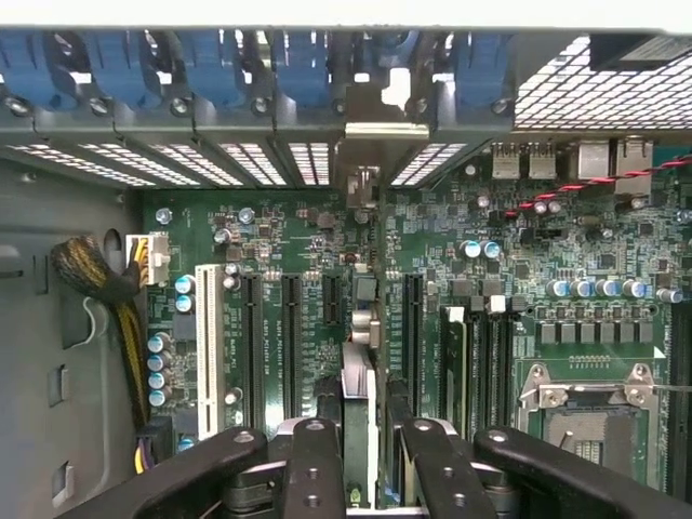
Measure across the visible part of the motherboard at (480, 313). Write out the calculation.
Physical size ≈ 27.2 cm
Edges: (155, 286), (671, 329)
Size in pixels = sqrt((671 - 155)^2 + (329 - 286)^2) = 518 px
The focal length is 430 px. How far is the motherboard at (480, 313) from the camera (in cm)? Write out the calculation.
Depth = focal length * physical size / size in pixels = 430 * 27.2 / 518 = 22.6 cm
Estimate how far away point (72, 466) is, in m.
0.169
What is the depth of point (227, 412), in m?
0.216
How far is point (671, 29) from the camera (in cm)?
7.0
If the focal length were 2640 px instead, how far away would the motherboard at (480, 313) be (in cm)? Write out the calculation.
Depth = focal length * physical size / size in pixels = 2640 * 27.2 / 518 = 138.6 cm
